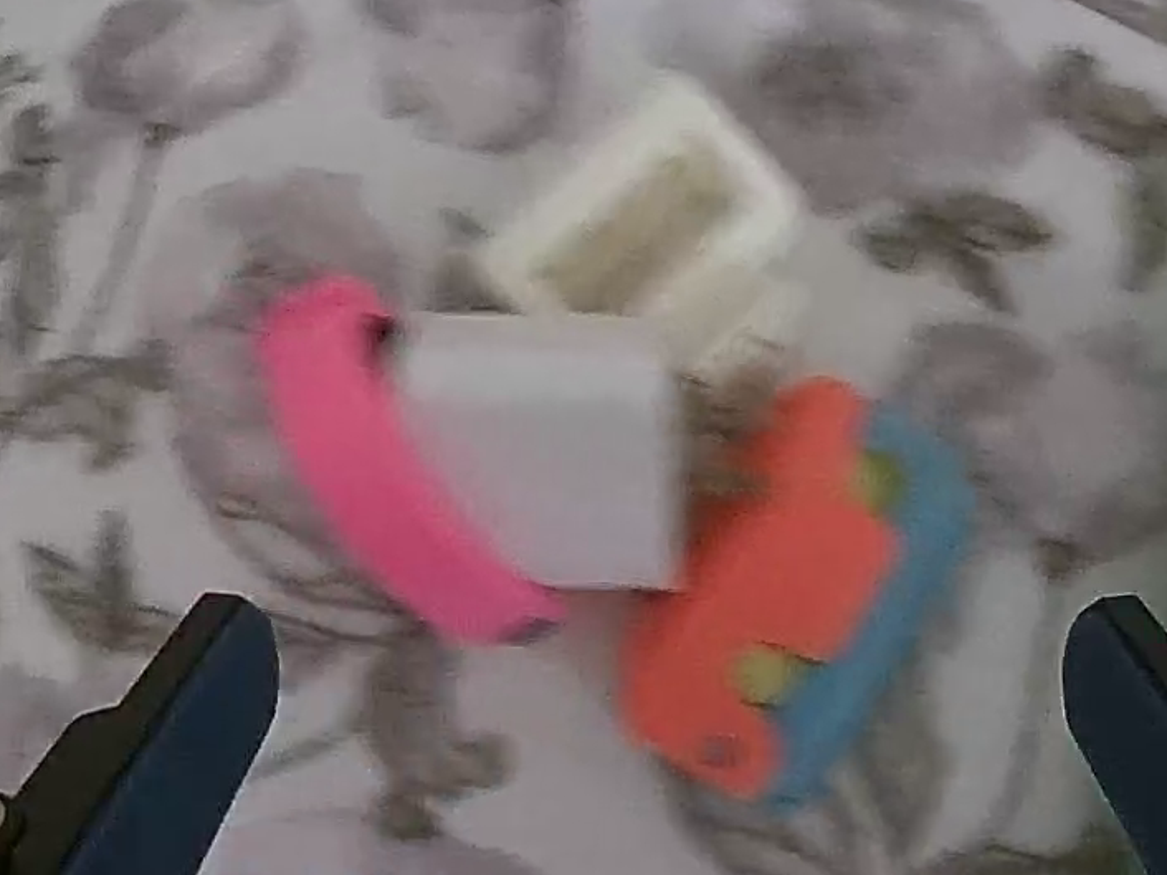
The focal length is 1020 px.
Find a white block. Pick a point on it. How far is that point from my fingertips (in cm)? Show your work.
Where the fingertips would meet: pixel (661, 589), depth ~ 13.1 cm
White block: pixel (552, 430), depth ~ 14.5 cm
Forward = object depth - fingertip depth = 14.5 - 13.1 = 1.4 cm
Right of the fingertips ~ -1.6 cm
Down from the fingertips ~ -2.0 cm
Straight-line distance = sqrt(forward**2 + right**2 + down**2) = sqrt(1.4**2 + (-1.6)**2 + (-2.0)**2) = 2.9 cm
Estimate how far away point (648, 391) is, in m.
0.145
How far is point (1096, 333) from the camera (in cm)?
18.8
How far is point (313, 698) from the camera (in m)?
0.180
